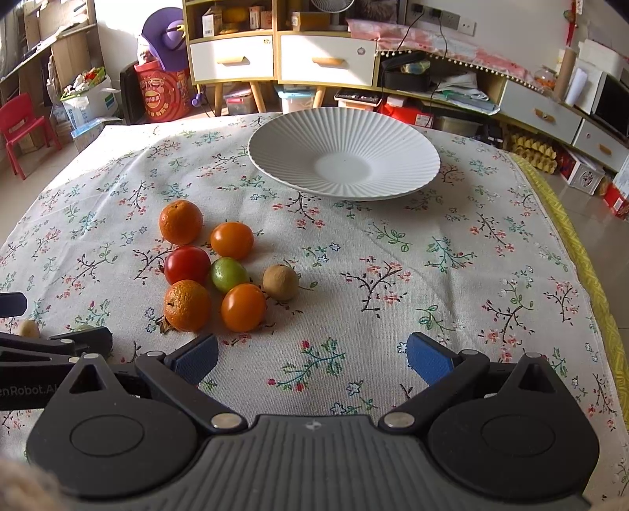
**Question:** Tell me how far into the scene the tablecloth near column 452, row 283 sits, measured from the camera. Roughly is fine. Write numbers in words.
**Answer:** two hundred twenty-three millimetres

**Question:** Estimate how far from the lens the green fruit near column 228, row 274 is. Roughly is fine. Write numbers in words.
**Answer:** two hundred nine millimetres

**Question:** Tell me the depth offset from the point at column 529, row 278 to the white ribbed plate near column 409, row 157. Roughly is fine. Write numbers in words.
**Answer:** eighty-five millimetres

